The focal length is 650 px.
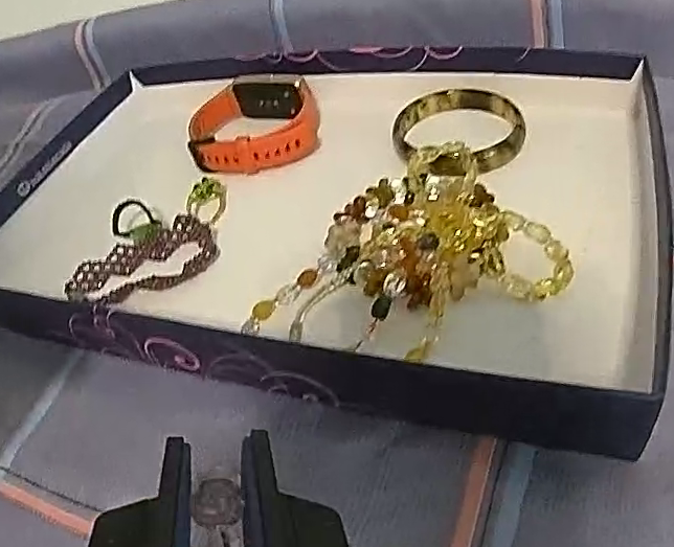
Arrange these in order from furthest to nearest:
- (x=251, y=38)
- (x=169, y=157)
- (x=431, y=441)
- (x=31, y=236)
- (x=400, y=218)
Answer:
(x=251, y=38)
(x=169, y=157)
(x=31, y=236)
(x=400, y=218)
(x=431, y=441)

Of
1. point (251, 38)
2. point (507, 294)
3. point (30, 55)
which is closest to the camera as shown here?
point (507, 294)

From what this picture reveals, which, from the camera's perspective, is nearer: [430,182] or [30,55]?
[430,182]

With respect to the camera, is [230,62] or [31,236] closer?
[31,236]

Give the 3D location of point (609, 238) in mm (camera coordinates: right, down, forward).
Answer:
(105, -14, 230)

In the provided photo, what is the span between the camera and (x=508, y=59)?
0.951 feet

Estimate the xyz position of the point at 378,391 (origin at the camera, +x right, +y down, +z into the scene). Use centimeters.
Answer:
(1.2, 3.4, 18.5)

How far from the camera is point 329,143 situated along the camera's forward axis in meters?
0.310

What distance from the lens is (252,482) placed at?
0.105m

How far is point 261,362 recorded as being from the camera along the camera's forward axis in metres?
0.197

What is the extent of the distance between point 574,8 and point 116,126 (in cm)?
27.8

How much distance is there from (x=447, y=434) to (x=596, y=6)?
0.265 metres

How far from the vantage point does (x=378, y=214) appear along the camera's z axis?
9.92 inches

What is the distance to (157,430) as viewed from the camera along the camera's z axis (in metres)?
0.208

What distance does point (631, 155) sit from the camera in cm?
26.1

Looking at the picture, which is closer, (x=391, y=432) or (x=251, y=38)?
(x=391, y=432)

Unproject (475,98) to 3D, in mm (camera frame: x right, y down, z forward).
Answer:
(70, -85, 304)

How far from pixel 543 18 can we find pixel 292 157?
0.173 metres

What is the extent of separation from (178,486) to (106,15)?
44.8cm

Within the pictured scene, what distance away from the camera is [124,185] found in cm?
33.0

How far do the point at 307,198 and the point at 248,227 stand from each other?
0.096 feet

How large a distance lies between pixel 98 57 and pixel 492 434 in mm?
416

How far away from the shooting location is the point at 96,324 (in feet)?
0.729
